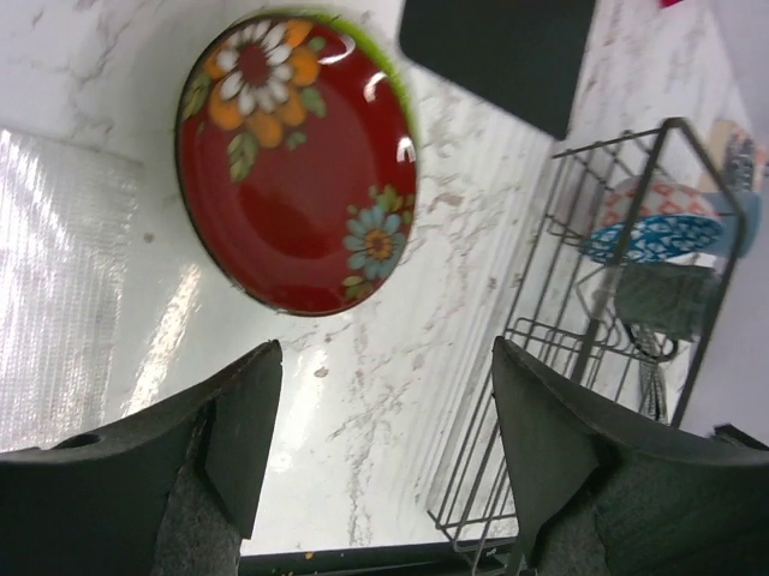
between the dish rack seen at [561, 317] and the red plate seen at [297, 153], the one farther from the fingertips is the dish rack.
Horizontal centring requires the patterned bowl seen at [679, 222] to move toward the left.
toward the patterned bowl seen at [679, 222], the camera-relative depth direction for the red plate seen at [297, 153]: farther
